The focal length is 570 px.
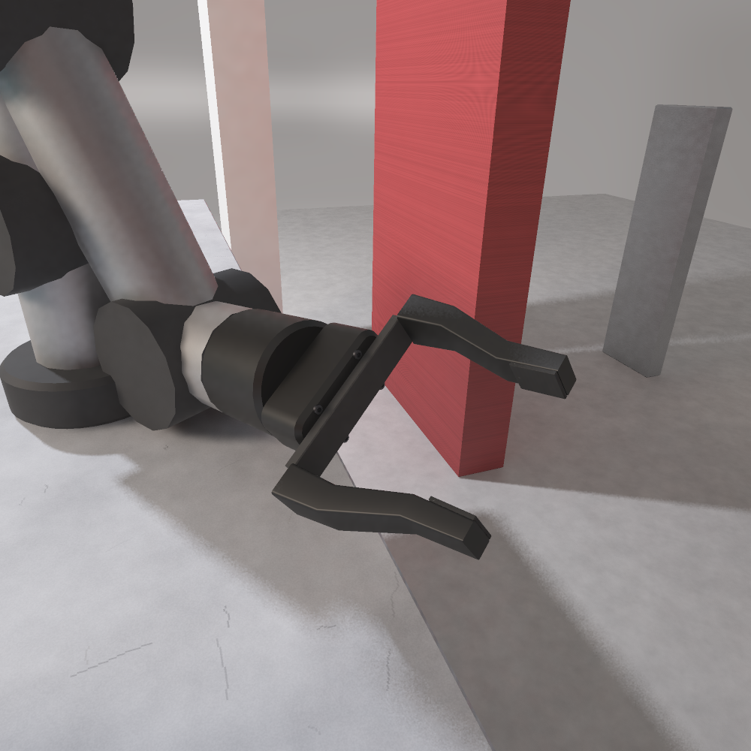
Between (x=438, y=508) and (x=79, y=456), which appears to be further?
(x=79, y=456)

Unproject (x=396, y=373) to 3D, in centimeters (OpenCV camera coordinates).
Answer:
(6.7, -0.6, 178.1)

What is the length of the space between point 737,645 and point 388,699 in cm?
110.6

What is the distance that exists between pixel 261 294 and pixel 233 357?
0.103 meters

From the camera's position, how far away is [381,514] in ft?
0.719

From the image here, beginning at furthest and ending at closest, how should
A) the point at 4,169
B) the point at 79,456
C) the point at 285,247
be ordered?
the point at 285,247, the point at 79,456, the point at 4,169

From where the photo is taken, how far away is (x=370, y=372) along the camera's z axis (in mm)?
281

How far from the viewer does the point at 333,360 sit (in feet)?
0.916

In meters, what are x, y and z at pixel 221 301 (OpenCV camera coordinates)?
(-0.099, -0.048, 0.368)

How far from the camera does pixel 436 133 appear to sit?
4.298 feet

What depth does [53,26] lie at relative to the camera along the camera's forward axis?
0.300 m

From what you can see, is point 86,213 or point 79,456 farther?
point 79,456

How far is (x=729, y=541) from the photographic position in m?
1.275

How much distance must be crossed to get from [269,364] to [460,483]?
4.018ft

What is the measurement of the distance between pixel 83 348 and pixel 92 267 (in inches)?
2.42

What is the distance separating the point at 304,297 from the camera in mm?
2691

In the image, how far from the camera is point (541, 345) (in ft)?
7.343

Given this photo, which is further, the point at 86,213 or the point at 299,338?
the point at 86,213

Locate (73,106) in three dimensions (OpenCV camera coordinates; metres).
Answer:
(-0.164, -0.147, 0.309)

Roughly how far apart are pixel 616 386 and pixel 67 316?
1.870 m

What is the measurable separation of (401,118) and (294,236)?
2402 millimetres

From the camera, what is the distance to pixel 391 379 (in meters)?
1.835

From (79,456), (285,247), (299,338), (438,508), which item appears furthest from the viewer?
(285,247)
